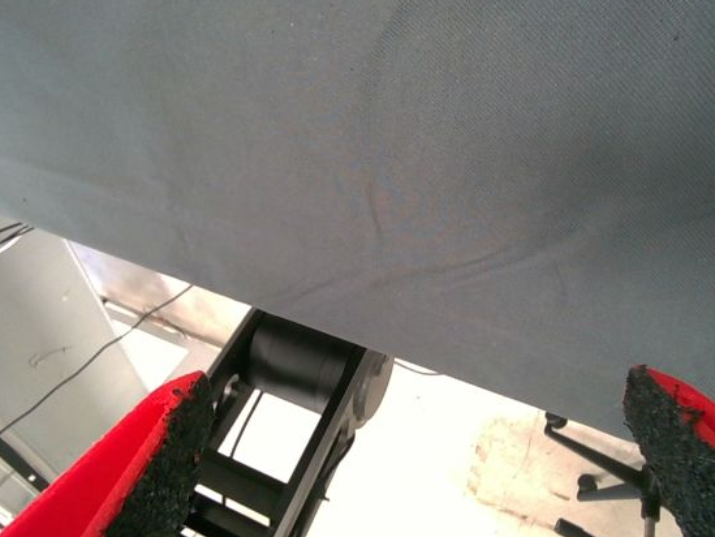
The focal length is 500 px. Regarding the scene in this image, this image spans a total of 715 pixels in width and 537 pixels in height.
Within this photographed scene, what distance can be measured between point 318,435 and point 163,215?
33.4 cm

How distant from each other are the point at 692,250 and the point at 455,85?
9.8cm

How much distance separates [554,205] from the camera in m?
0.177

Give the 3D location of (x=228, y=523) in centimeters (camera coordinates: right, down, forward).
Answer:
(-13.4, 26.5, 52.2)

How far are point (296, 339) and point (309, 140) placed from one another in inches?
17.02

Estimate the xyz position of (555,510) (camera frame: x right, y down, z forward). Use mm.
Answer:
(806, 985, 2002)

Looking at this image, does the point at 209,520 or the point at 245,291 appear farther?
the point at 209,520

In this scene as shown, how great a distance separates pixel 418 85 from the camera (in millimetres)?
171

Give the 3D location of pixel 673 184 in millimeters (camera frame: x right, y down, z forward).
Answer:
(100, -27, 154)

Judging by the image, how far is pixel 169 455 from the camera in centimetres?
8.0

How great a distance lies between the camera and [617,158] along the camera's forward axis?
15.7 centimetres

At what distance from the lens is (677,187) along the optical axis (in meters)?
0.154

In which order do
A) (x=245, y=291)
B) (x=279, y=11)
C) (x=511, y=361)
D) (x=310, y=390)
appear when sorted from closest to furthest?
(x=279, y=11), (x=511, y=361), (x=245, y=291), (x=310, y=390)

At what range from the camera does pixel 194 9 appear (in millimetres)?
189

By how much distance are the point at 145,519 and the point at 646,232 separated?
0.553ft

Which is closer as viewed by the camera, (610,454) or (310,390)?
(310,390)

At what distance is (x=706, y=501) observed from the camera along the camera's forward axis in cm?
7.4

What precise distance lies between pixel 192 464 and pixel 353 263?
0.161 metres

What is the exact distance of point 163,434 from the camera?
78mm

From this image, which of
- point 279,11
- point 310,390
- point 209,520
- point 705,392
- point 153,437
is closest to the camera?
point 153,437

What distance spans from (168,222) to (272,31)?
142mm

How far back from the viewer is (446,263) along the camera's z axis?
8.56 inches

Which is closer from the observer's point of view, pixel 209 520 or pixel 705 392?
pixel 705 392
